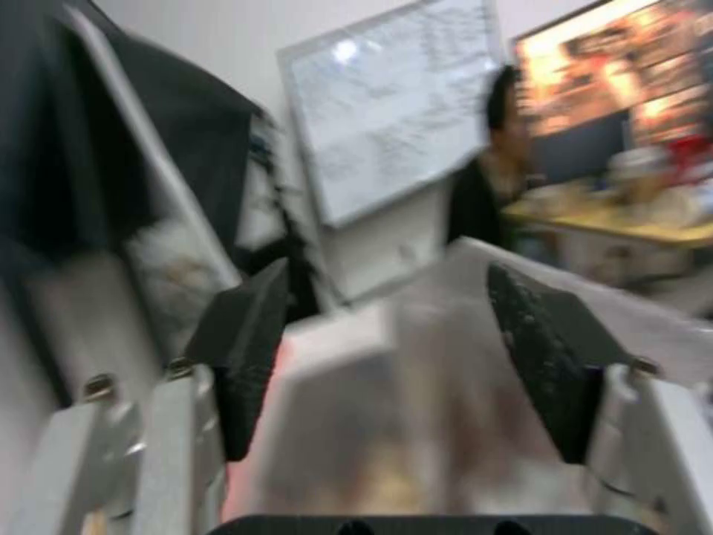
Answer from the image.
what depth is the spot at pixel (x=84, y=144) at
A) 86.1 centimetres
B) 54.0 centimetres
A

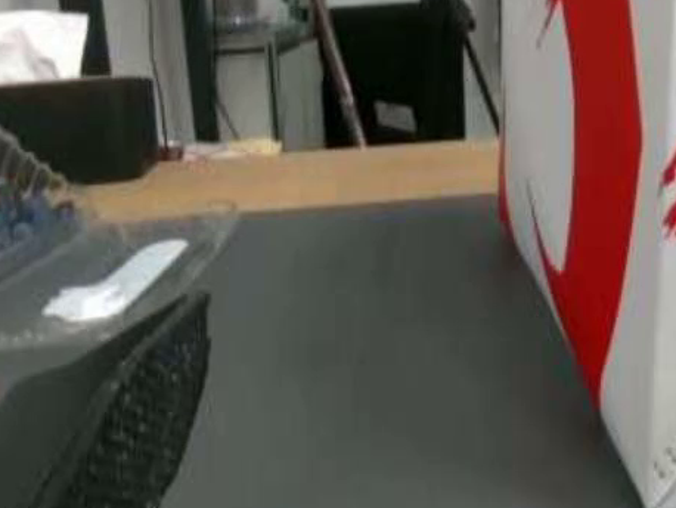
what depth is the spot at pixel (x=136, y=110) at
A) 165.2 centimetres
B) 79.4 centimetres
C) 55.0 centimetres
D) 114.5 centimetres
B

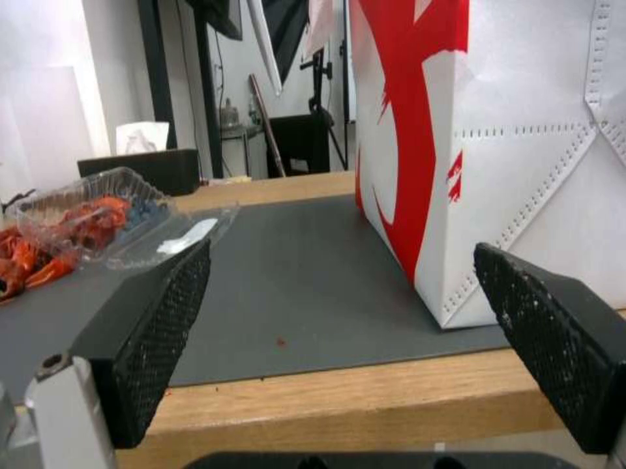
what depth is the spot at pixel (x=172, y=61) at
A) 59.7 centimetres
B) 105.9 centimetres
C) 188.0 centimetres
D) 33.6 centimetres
B

